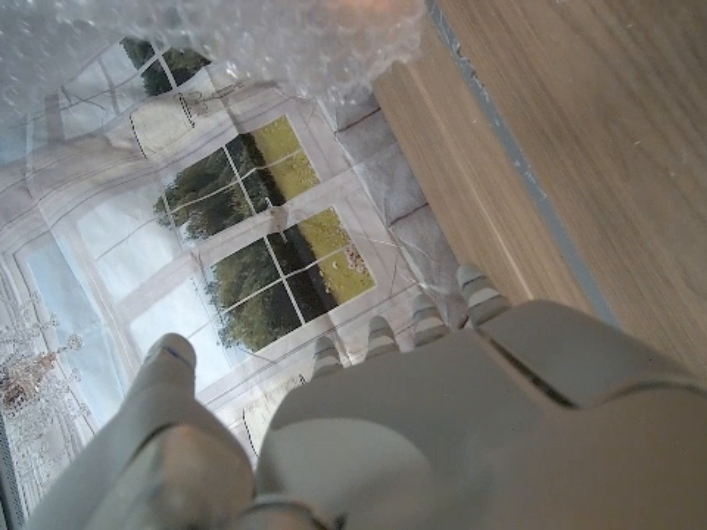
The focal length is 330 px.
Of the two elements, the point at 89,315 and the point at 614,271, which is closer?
the point at 614,271

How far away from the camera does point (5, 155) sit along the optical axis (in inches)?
23.26

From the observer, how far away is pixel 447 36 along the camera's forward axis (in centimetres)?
30.4

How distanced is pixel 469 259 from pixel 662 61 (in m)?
0.333

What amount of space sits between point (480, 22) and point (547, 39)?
67mm

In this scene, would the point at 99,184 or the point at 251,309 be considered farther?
the point at 99,184

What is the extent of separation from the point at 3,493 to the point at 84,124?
1.112 meters

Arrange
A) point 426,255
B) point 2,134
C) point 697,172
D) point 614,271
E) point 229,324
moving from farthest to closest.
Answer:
point 2,134
point 426,255
point 229,324
point 614,271
point 697,172

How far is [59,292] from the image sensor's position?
542 millimetres

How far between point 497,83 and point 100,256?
62.0 cm

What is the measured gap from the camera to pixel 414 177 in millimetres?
563

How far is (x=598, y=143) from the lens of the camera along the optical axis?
0.206m

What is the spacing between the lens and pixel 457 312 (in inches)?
20.34

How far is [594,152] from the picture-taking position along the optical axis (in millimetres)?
211

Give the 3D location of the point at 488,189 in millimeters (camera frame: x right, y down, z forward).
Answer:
(136, -71, 349)

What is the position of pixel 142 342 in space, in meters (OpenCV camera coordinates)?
(-0.358, 0.120, 0.527)

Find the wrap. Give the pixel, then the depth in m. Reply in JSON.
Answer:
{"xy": [89, 59], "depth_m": 0.683}

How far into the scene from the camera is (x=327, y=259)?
0.517 m
